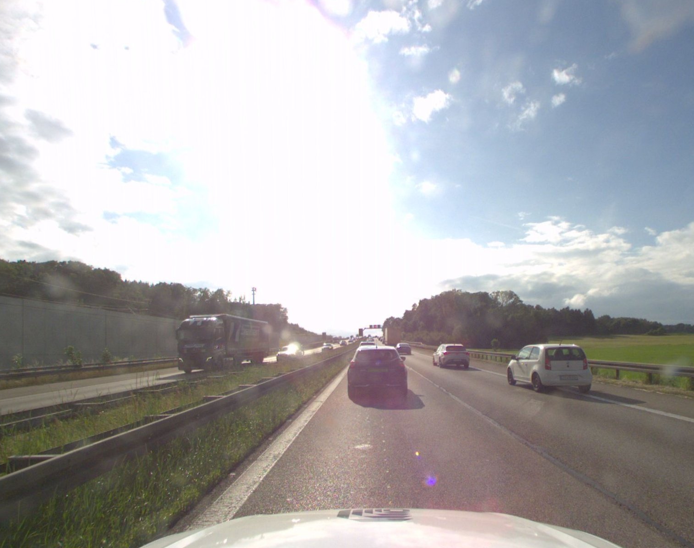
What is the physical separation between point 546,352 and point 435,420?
611 cm

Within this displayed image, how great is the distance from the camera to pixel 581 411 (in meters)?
9.07

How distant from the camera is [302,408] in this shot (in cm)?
1041

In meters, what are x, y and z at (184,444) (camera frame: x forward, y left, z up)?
(5.41, 2.03, -2.11)

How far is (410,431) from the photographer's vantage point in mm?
7366

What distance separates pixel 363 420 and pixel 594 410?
5.17 metres

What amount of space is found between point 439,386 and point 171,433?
11.5 meters

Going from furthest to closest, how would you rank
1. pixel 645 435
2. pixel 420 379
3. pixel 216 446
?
pixel 420 379, pixel 645 435, pixel 216 446

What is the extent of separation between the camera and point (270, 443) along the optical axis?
6804 millimetres

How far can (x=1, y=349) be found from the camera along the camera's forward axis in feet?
102

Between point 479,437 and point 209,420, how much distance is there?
4.15m

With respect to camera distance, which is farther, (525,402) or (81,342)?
(81,342)

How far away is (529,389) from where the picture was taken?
44.5 feet

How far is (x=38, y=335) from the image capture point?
3438 cm

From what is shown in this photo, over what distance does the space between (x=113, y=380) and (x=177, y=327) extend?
108 feet

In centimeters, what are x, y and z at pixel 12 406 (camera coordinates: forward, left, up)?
(1423, 1064, -419)

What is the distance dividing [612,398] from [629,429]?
189 inches

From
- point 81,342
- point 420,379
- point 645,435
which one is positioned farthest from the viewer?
point 81,342

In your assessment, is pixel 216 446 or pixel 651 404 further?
pixel 651 404

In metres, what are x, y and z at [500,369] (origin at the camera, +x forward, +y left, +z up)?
(23.70, -8.54, -5.20)

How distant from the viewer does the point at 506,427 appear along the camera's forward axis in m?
7.50

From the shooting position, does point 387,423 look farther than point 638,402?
No

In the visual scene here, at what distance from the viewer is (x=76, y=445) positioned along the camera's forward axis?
4058mm
